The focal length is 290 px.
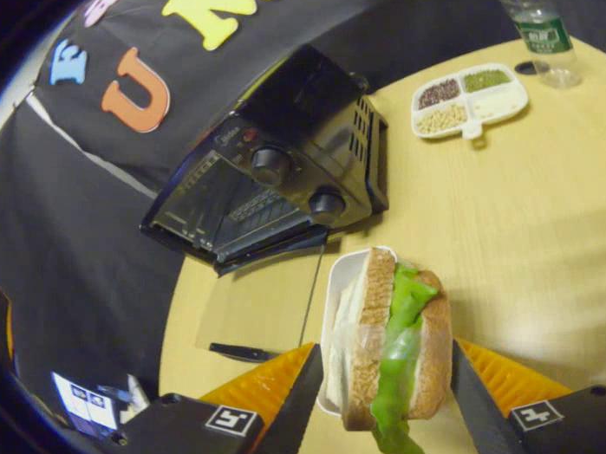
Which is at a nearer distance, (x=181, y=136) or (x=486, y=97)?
(x=486, y=97)

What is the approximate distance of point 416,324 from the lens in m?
0.113

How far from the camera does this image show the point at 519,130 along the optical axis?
0.681ft

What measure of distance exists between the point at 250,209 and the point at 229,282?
163 millimetres

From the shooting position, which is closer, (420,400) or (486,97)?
(420,400)

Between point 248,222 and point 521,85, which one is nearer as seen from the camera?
point 521,85

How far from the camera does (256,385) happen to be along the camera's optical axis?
0.326 ft

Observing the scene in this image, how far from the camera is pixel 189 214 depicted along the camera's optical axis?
1.564 ft

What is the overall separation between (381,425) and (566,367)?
0.131 m

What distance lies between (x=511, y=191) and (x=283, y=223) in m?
0.277

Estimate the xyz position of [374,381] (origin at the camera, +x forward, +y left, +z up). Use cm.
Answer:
(10.1, -2.6, -7.6)

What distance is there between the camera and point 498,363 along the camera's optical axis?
0.087 meters

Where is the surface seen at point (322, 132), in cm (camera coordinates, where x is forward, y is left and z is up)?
(25.7, -1.5, 10.3)

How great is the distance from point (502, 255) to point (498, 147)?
0.442ft

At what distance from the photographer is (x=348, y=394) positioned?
10.1 centimetres

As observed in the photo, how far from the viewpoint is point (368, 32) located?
1.340ft

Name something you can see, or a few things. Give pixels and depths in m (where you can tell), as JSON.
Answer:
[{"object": "sandwich", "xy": [394, 348], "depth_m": 0.107}, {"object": "pale wooden table", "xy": [602, 204], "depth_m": 0.119}, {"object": "white dish", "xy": [339, 308]}]

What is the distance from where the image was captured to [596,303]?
0.318 feet
